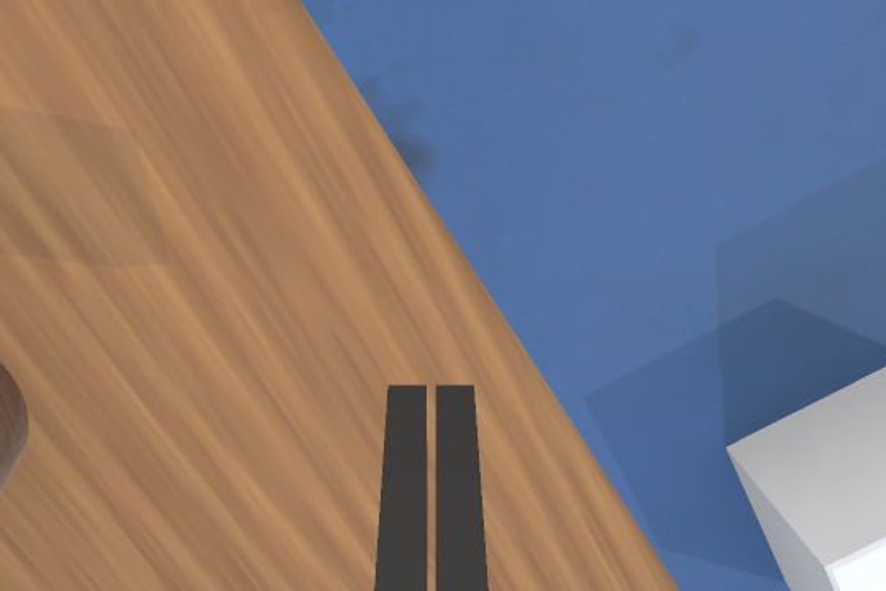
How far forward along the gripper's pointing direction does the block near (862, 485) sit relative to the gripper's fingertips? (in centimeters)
The block near (862, 485): 2.7 cm.
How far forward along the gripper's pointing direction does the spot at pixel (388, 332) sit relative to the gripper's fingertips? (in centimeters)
The spot at pixel (388, 332): 4.8 cm.
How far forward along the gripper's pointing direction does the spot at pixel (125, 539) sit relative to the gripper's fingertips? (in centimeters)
The spot at pixel (125, 539): 3.6 cm.
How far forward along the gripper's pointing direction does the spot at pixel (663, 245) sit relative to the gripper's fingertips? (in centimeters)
The spot at pixel (663, 245): 5.4 cm.
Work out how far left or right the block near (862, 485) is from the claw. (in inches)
2.7 in to the right to line up with the block near (862, 485).
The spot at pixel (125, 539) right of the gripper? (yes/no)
no
